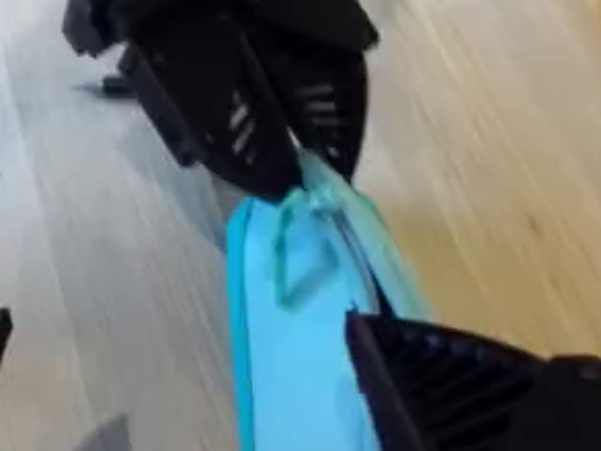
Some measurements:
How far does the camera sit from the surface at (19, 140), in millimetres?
Roughly 401 millimetres.
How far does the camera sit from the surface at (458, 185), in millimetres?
Roughly 408 millimetres.
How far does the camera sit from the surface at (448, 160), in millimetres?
Roughly 413 millimetres.
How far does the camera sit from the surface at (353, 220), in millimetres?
Roughly 292 millimetres.
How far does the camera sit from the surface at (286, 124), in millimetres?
Roughly 304 millimetres.
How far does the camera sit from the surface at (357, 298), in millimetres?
Roughly 285 millimetres.
